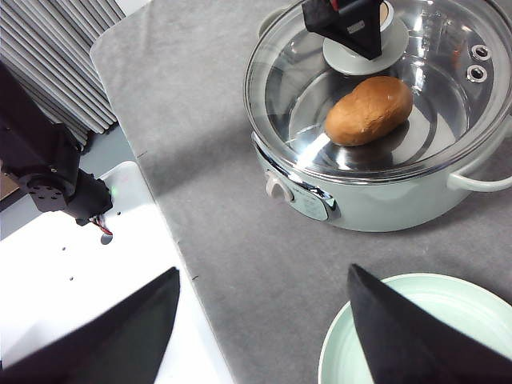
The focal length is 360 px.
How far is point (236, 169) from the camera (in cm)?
49.6
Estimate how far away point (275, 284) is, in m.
0.41
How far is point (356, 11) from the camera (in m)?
0.27
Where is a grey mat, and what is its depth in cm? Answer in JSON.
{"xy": [241, 239], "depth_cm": 44.9}
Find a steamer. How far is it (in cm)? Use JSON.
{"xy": [376, 192], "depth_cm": 29.9}
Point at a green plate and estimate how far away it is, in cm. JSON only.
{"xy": [471, 309], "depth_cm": 34.1}
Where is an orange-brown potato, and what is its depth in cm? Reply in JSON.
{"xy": [367, 109], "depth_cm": 36.1}
